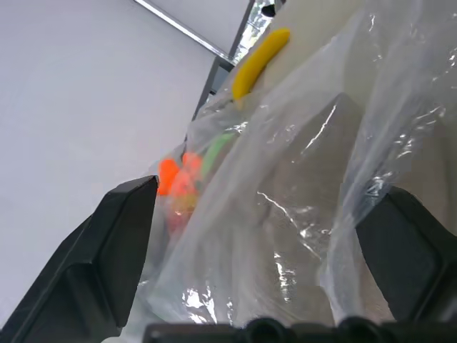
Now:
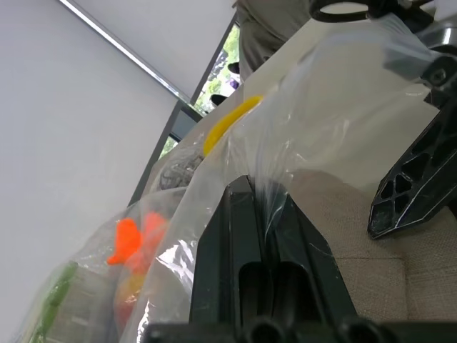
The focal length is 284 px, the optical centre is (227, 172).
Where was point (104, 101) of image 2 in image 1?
[146, 66]
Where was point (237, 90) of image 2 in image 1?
[266, 33]
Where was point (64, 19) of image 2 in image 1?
out of view
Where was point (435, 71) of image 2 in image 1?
moved
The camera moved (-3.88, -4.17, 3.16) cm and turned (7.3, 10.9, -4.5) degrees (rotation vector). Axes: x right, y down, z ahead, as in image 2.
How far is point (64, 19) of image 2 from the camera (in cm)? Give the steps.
Match in image 1: out of view, so can't triangulate
Estimated depth ≈ 91.8 cm
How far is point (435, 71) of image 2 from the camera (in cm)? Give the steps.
Match in image 1: it moved, so can't triangulate
Estimated depth ≈ 11.6 cm
